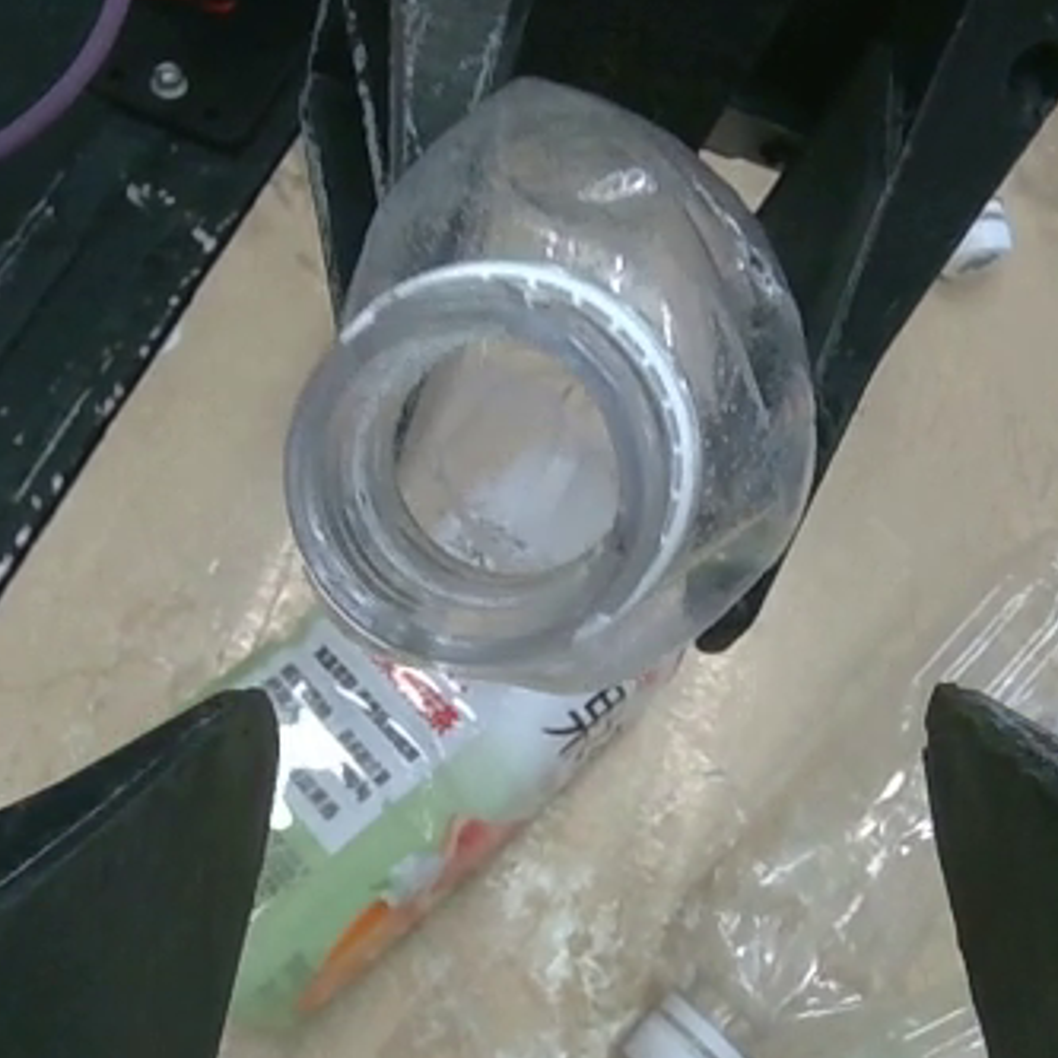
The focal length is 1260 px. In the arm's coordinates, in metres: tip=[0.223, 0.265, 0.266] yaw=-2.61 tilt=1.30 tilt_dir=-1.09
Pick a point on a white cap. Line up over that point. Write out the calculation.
White cap: at (671, 1046)
Where the gripper would land: (598, 722)
Gap right in the image: about 0.061 m
Gap up in the image: about -0.023 m
Image right, in the arm's axes = (cos(yaw), sin(yaw)) = (cos(-2.61), sin(-2.61)) = (-0.862, -0.507)
Image up, in the arm's axes = (-sin(yaw), cos(yaw)) = (0.507, -0.862)
Move = gap right * image right + gap up * image up = 0.061 * (-0.862, -0.507) + (-0.023) * (0.507, -0.862) = (-0.064, -0.011) m
Target = tip + move = (0.223, 0.265) + (-0.064, -0.011) = (0.159, 0.254) m
Distance to move = sqrt((-0.064)^2 + (-0.011)^2) = 0.065 m
Lined up before the move (within 0.02 m)? 0.065 >= 0.02, so no
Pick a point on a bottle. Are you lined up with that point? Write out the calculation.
Bottle: at (554, 433)
Where the gripper would land: (598, 722)
Gap right in the image: about -0.015 m
Gap up in the image: about 0.003 m
Image right, in the arm's axes = (cos(yaw), sin(yaw)) = (cos(-2.61), sin(-2.61)) = (-0.862, -0.507)
Image up, in the arm's axes = (-sin(yaw), cos(yaw)) = (0.507, -0.862)
Move = gap right * image right + gap up * image up = -0.015 * (-0.862, -0.507) + 0.003 * (0.507, -0.862) = (0.014, 0.005) m
Target = tip + move = (0.223, 0.265) + (0.014, 0.005) = (0.237, 0.270) m
Distance to move = sqrt(0.014^2 + 0.005^2) = 0.015 m
Lined up (within 0.02 m)? 0.015 < 0.02, so yes
